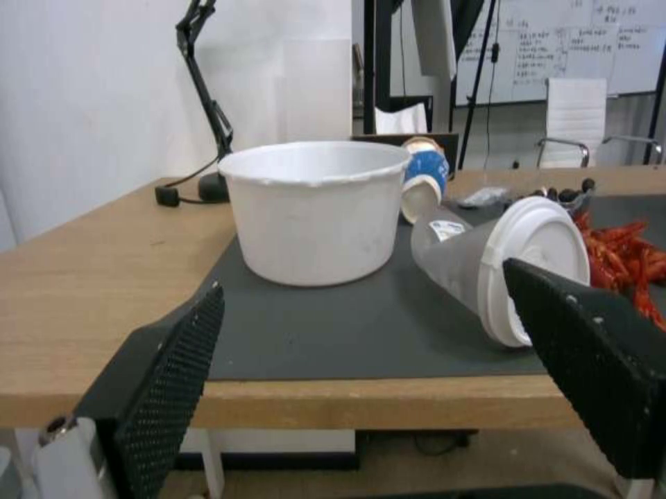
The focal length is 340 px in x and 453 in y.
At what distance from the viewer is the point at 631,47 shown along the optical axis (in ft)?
7.49

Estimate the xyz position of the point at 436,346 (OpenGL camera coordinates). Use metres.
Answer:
(0.078, -0.053, -0.251)

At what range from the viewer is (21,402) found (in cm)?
23.3

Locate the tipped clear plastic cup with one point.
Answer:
(486, 259)

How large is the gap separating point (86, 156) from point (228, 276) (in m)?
0.70

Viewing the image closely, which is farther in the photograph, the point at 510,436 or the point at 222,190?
the point at 510,436

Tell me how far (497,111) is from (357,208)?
9.123 ft

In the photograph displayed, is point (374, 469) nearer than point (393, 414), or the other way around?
point (393, 414)

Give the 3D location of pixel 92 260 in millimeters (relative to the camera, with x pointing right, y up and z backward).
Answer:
(-307, -8, -428)

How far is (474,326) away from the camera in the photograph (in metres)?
0.27

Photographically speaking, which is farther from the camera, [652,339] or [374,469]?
[374,469]

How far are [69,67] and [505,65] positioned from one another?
2494 millimetres

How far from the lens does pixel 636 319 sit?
0.08 meters

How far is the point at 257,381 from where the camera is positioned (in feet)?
0.76

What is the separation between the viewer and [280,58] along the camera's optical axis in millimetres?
760

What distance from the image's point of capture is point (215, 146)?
81.4 centimetres

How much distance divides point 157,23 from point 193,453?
919 mm

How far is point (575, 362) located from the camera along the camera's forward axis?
0.09 meters
